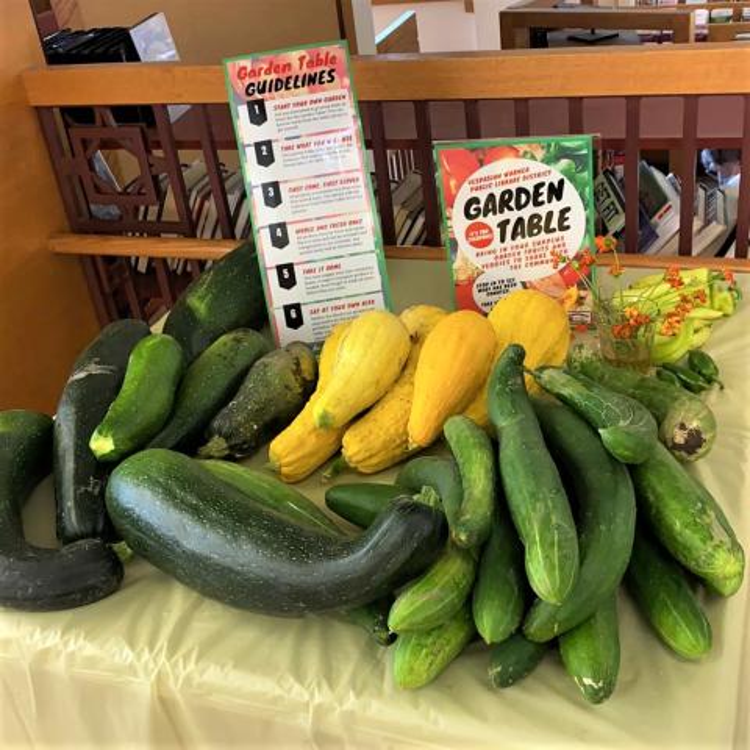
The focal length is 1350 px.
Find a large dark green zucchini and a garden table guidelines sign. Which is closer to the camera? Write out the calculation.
Large dark green zucchini: at (260, 542), depth: about 137.6 cm
Garden table guidelines sign: at (307, 189), depth: about 181.0 cm
Compare the depths: 137.6 < 181.0
Closer: large dark green zucchini
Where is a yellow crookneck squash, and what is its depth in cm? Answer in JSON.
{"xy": [392, 408], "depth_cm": 159.3}
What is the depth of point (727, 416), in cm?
161.5
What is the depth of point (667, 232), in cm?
213.5
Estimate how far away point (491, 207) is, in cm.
174.9
